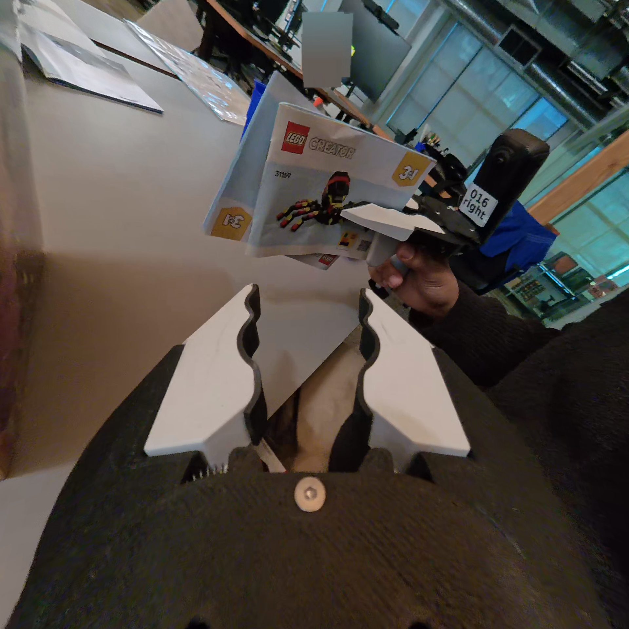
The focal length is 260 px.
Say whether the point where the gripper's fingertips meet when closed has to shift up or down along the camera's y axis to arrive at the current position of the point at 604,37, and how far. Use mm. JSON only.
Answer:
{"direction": "up", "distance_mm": 3340}

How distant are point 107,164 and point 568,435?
0.45m

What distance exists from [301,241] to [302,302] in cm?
9.7

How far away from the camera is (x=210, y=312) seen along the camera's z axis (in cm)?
22.8

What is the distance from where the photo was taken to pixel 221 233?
19.2 centimetres

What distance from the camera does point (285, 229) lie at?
208 mm

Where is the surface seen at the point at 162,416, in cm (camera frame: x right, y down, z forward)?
(-3.9, 2.6, 6.8)

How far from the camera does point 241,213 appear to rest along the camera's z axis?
0.626ft

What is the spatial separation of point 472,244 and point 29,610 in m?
0.32

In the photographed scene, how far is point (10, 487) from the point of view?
0.11 m

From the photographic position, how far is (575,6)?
9.881ft

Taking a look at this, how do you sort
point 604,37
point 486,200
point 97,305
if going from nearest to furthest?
point 97,305
point 486,200
point 604,37

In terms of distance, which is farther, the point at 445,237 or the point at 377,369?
the point at 445,237

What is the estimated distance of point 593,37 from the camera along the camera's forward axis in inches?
127.94

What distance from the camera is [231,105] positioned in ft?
1.97

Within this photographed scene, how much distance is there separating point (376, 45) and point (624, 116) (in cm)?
399.6

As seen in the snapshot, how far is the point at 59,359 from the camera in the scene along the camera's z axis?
0.15m

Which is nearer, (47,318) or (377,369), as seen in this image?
(377,369)

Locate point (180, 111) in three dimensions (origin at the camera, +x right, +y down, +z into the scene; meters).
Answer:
(-0.220, -0.333, 0.432)

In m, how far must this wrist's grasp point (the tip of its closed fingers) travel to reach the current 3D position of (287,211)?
0.08

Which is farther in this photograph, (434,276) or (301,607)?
(434,276)

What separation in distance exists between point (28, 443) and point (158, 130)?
0.40 meters

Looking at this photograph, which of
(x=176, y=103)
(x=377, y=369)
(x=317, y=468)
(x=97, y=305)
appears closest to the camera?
(x=377, y=369)

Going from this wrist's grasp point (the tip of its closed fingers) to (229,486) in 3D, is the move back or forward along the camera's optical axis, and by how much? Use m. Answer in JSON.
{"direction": "back", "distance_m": 0.101}

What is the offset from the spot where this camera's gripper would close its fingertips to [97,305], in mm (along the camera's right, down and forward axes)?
(-146, 8, 25)

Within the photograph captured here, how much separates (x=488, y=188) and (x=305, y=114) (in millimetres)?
206

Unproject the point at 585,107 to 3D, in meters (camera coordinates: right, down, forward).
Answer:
(4.252, -3.244, 4.144)
